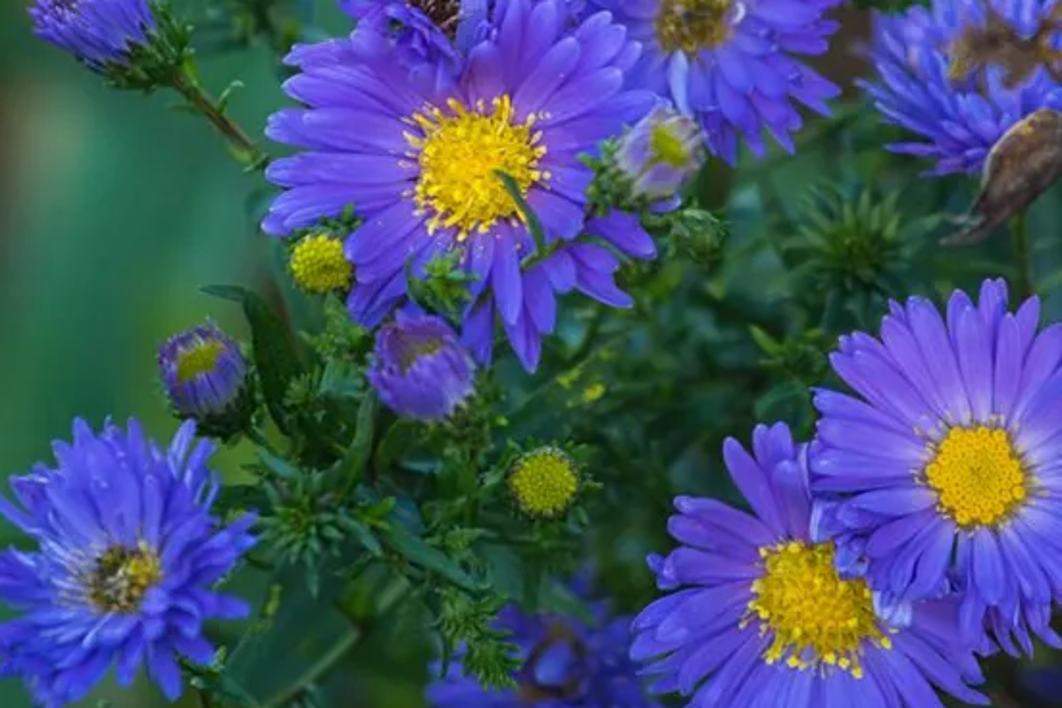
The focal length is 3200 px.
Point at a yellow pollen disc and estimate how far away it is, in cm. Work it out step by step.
Pixel: (474, 166)
Edges: (428, 226), (512, 118)
Apparent span = sqrt((512 - 428)**2 + (226 - 118)**2) = 137 px
Real span ~ 1.2 cm
Depth = focal length * real span / apparent span = 3200 * 1.2 / 137 = 28.0 cm
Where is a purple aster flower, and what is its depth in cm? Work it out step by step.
Pixel: (460, 162)
Edges: (276, 162), (641, 227)
Apparent span = sqrt((641 - 276)**2 + (227 - 162)**2) = 371 px
Real span ~ 3.2 cm
Depth = focal length * real span / apparent span = 3200 * 3.2 / 371 = 27.6 cm
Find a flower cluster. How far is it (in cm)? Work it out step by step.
Pixel: (112, 564)
Edges: (31, 695), (193, 426)
Apparent span = sqrt((193 - 31)**2 + (695 - 426)**2) = 314 px
Real span ~ 2.7 cm
Depth = focal length * real span / apparent span = 3200 * 2.7 / 314 = 27.5 cm
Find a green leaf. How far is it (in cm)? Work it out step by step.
Pixel: (270, 353)
Edges: (245, 287), (297, 435)
Apparent span = sqrt((297 - 245)**2 + (435 - 287)**2) = 157 px
Real span ~ 1.4 cm
Depth = focal length * real span / apparent span = 3200 * 1.4 / 157 = 28.5 cm
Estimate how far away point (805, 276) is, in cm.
29.6
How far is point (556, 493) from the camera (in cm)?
27.0
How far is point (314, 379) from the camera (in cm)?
27.7
